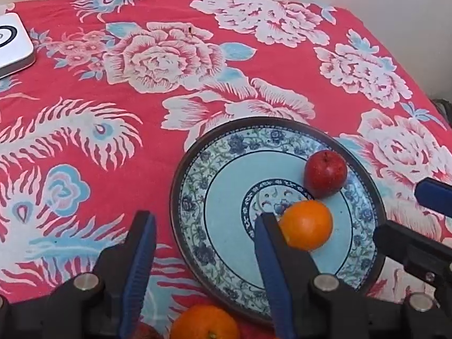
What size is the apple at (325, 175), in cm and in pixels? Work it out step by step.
Real span ≈ 3.2 cm
Edge pixels: (325, 149), (325, 197)
Span in pixels = 197 − 149 = 48 px
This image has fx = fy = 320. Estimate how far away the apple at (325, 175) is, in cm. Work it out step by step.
Depth = focal length × real span ÷ span in pixels = 320 × 3.2 ÷ 48 = 21.3 cm
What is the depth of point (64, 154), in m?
0.211
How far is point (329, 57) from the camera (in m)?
0.345
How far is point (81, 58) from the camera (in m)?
0.279
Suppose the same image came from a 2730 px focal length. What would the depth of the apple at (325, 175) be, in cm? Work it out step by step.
Depth = focal length × real span ÷ span in pixels = 2730 × 3.2 ÷ 48 = 182.0 cm
